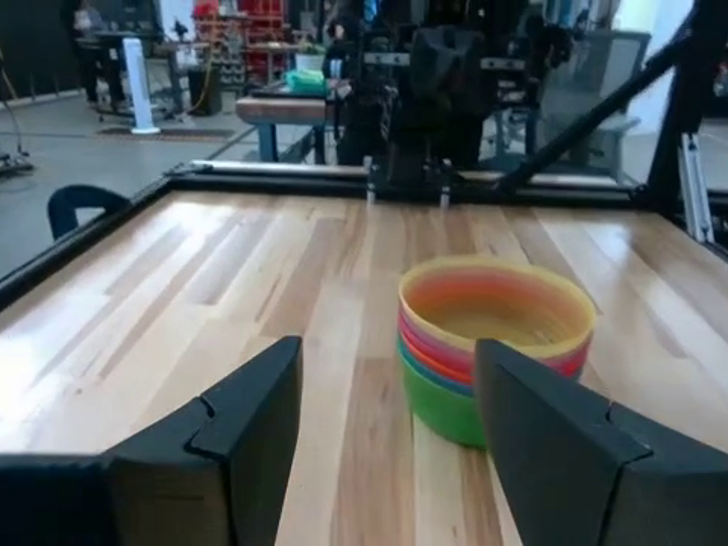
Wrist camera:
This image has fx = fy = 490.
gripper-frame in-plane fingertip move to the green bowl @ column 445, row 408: right by 4.7 cm, down by 12.4 cm
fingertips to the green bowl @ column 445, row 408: 20.7 cm
